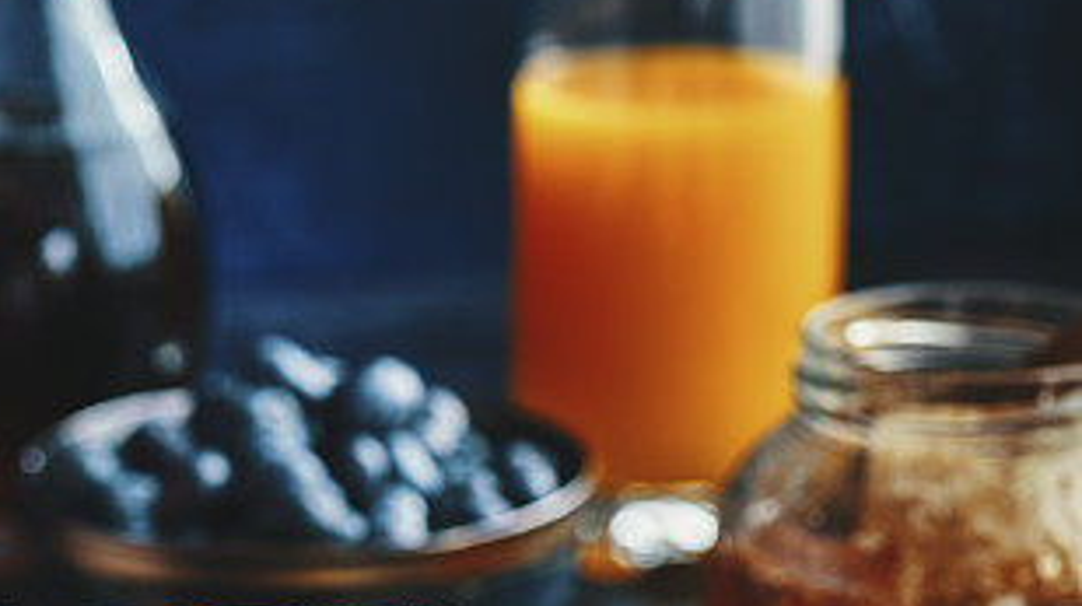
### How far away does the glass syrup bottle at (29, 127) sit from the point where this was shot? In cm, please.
about 96.5 cm

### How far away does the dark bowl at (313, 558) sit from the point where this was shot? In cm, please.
about 84.8 cm

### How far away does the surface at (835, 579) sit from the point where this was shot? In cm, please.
about 81.5 cm

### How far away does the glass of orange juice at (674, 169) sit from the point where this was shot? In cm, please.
about 99.3 cm

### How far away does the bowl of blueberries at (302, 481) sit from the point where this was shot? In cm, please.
about 87.3 cm

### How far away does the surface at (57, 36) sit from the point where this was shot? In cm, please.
about 96.7 cm

